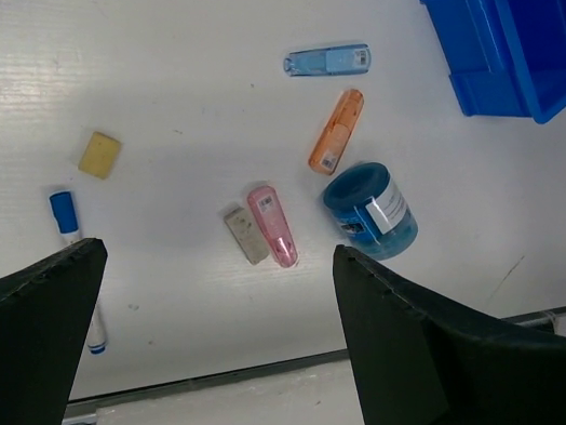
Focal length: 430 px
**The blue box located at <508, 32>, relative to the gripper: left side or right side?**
Right.

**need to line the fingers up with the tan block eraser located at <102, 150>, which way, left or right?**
Left.

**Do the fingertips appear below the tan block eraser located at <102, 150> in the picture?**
Yes.

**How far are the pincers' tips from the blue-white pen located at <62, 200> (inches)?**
8.7 in.

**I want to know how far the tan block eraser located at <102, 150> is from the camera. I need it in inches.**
13.1 in.

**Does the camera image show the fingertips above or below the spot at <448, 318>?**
Above.

